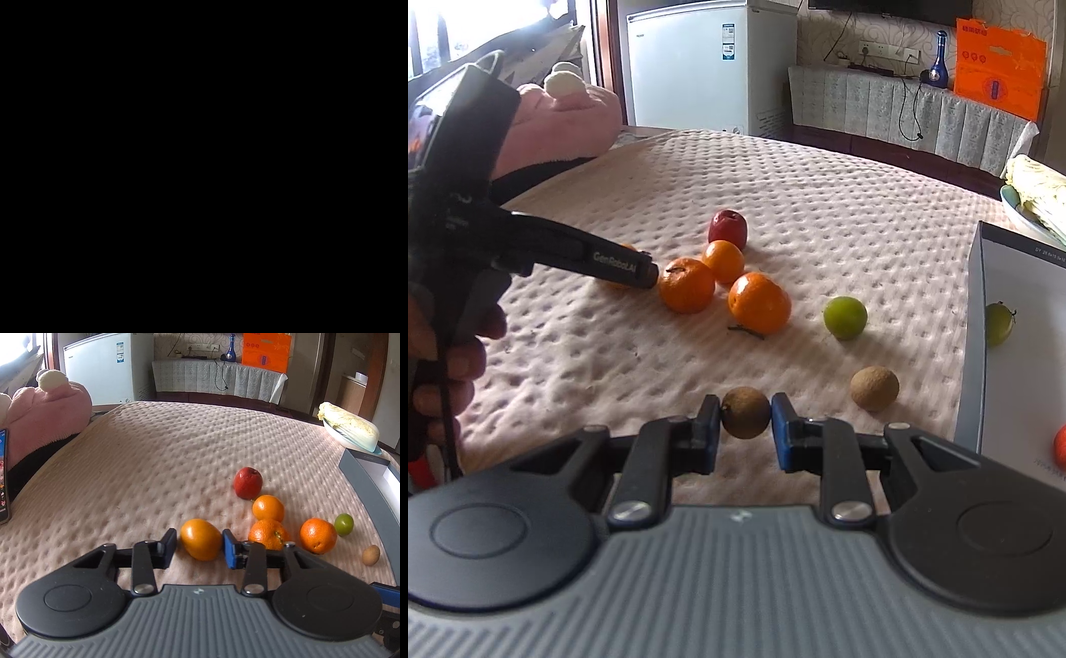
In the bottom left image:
Question: Measured side to side, is the red apple at (x=248, y=486) larger than 1 cm?
Answer: Yes.

Question: The orange at (x=201, y=539): how wide?
Answer: Around 3.7 cm.

Question: Quick check: how far is the red apple at (x=248, y=486) from the orange at (x=201, y=539)?
Answer: Around 9.2 cm.

Question: i need the depth for the orange at (x=201, y=539)
Answer: Around 13.4 cm.

Question: What's nearer the camera in this picture, the cabbage at (x=349, y=427) or the red apple at (x=248, y=486)?
Answer: The red apple.

Question: In this image, which is closer: the pink plush toy at (x=47, y=415) or the green fruit at (x=344, y=524)?
Answer: The green fruit.

